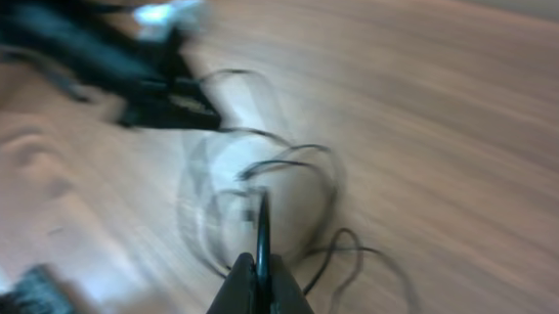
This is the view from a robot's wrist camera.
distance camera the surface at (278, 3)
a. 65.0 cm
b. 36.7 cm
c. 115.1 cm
a
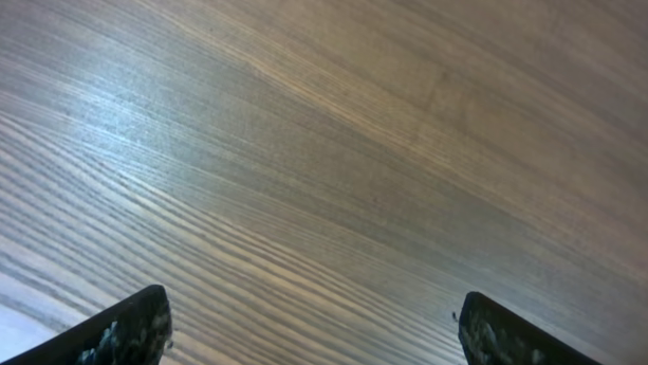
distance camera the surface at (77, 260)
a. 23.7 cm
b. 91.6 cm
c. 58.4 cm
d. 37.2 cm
a
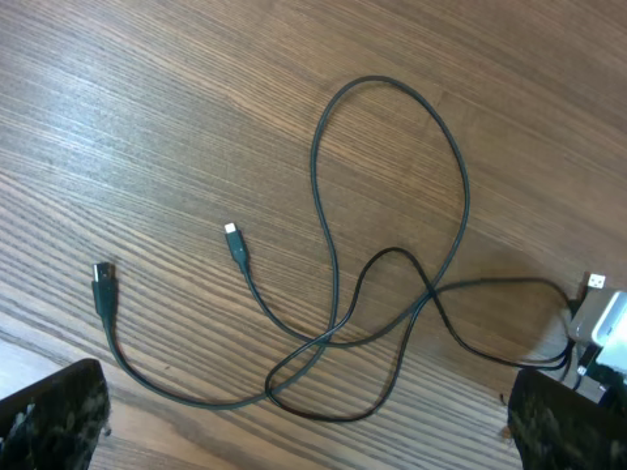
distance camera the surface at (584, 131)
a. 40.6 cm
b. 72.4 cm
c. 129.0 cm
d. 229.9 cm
a
